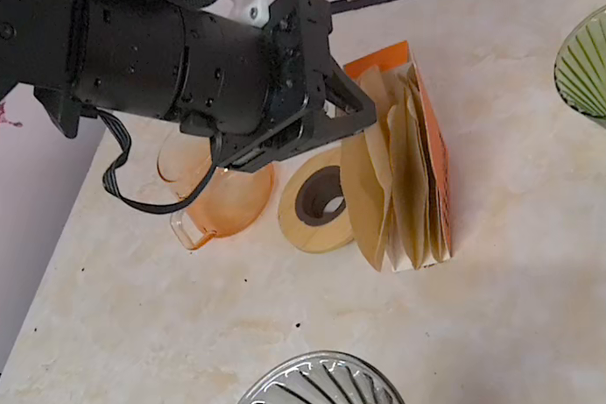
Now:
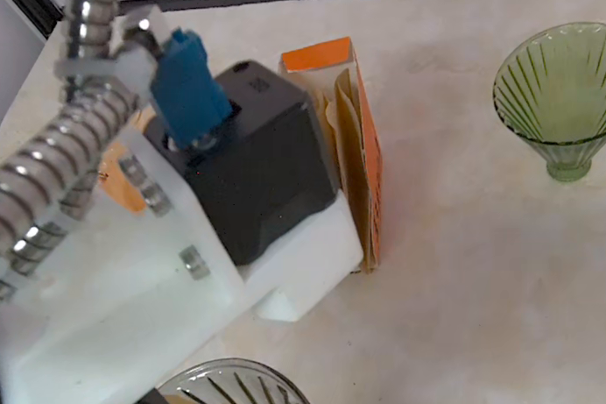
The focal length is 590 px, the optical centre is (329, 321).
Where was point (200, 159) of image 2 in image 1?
moved
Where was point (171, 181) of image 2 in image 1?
moved
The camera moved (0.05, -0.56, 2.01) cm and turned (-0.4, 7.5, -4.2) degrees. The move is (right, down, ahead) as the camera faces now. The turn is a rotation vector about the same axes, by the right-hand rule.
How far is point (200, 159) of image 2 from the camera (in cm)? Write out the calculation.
In image 1: it moved, so can't triangulate
Depth by eye ≈ 12.2 cm
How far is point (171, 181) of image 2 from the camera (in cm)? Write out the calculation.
In image 1: it moved, so can't triangulate
Depth by eye ≈ 12.0 cm
